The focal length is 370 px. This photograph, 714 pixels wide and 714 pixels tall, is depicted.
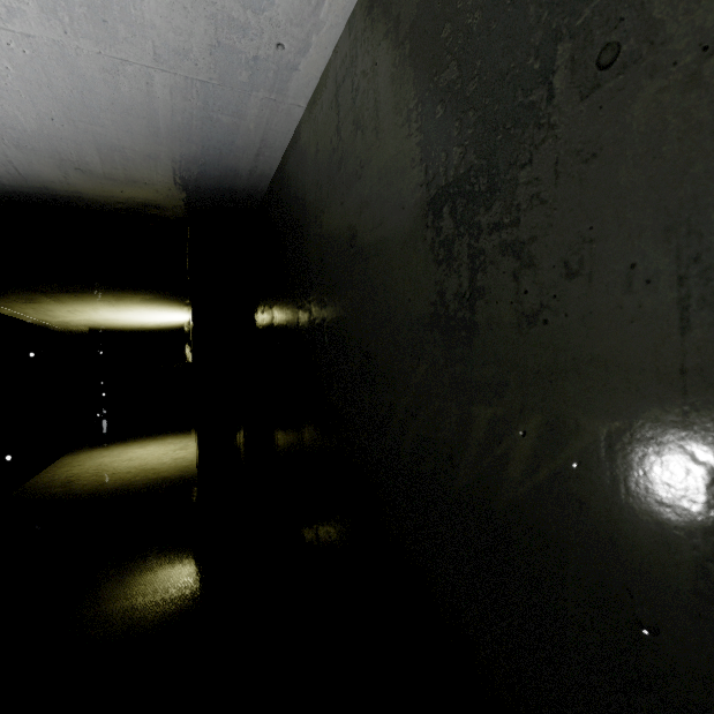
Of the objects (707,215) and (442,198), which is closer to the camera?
(707,215)

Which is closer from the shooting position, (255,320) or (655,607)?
(655,607)

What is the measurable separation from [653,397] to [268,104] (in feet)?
7.43

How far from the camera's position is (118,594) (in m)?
3.49

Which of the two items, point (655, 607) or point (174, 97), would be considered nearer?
point (655, 607)

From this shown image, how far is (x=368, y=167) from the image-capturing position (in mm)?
1416

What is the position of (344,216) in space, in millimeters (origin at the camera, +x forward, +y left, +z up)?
(1637, 55, 628)

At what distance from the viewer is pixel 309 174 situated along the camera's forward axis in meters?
2.02

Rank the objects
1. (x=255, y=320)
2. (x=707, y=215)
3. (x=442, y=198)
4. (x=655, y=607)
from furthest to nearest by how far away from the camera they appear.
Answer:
(x=255, y=320) → (x=442, y=198) → (x=655, y=607) → (x=707, y=215)

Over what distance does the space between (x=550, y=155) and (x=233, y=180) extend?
8.76ft

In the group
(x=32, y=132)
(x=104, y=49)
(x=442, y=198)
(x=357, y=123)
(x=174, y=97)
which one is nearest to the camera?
(x=442, y=198)

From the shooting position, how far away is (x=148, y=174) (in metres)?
2.69

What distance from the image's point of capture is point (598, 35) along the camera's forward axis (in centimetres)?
64

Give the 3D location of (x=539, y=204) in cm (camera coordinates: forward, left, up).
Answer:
(76, -38, 32)

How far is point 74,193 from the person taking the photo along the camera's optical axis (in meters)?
2.91

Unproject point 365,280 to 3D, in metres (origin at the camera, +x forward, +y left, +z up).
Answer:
(1.48, -0.03, 0.31)

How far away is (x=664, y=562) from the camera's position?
0.59 m

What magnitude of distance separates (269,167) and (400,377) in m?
2.17

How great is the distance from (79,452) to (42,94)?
35.7 ft

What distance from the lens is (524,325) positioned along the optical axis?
808mm

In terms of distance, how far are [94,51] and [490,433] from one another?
2.28m

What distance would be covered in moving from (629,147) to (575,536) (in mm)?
714

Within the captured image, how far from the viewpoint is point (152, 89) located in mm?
1880
